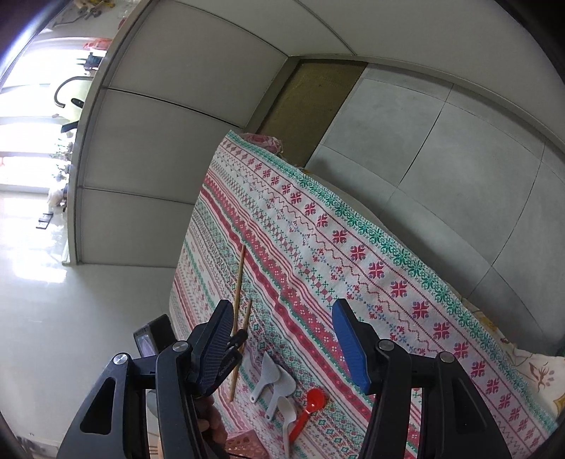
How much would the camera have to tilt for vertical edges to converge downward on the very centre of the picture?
46°
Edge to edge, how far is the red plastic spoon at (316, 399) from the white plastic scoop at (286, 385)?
1 inch
